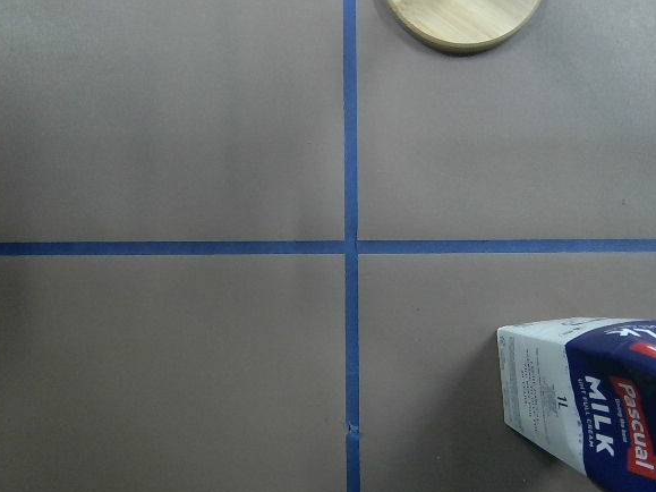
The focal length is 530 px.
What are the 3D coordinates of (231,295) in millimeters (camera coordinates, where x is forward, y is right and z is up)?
(386, -70, -36)

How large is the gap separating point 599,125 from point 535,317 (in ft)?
0.50

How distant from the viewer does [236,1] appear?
402 mm

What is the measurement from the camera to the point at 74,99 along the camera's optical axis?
0.40m

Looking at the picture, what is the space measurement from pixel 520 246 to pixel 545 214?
30 millimetres

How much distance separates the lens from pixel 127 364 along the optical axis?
0.38 m

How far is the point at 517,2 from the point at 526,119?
8.6 cm

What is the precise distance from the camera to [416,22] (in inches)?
15.41

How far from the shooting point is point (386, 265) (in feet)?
1.27

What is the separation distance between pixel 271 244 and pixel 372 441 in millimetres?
161

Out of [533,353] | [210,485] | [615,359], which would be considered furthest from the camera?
[210,485]

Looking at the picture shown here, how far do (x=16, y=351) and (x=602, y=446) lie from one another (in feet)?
1.26

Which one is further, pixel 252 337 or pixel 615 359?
pixel 252 337

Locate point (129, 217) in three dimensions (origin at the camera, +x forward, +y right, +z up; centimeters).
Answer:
(39.0, -14.6, 2.1)

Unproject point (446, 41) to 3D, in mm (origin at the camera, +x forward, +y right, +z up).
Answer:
(390, 88, 151)

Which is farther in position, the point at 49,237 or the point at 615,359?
the point at 49,237

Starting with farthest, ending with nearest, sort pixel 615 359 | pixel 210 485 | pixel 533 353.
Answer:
1. pixel 210 485
2. pixel 533 353
3. pixel 615 359

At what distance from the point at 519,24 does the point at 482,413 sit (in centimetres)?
28.8

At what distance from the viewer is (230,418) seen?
38.0 cm

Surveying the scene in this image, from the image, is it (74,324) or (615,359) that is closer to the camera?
(615,359)

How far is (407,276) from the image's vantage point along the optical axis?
38.8cm

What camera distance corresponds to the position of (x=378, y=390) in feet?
1.25

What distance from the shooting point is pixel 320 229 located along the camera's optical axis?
0.39m
